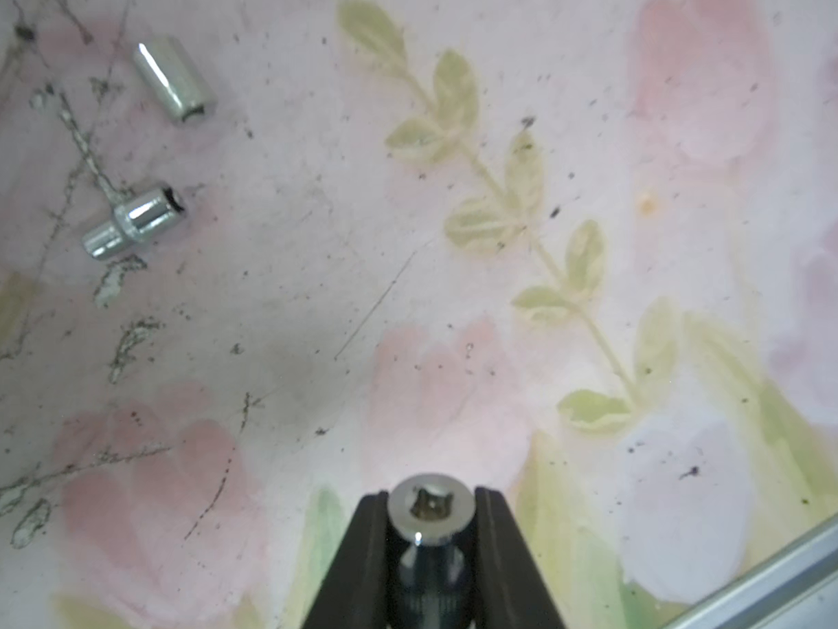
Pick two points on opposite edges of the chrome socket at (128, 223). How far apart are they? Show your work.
Real size ~ 2.8 cm
Edges: (84, 247), (177, 199)
Size in pixels = sqrt((177 - 84)**2 + (247 - 199)**2) = 105 px
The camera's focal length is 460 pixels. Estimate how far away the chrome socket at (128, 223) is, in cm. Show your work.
Distance = focal length * real size / size in pixels = 460 * 2.8 / 105 = 12.3 cm
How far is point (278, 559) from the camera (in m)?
0.147
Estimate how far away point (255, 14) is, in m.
0.135
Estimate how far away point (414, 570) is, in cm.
7.9
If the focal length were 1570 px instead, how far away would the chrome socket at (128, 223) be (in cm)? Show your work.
Distance = focal length * real size / size in pixels = 1570 * 2.8 / 105 = 41.9 cm
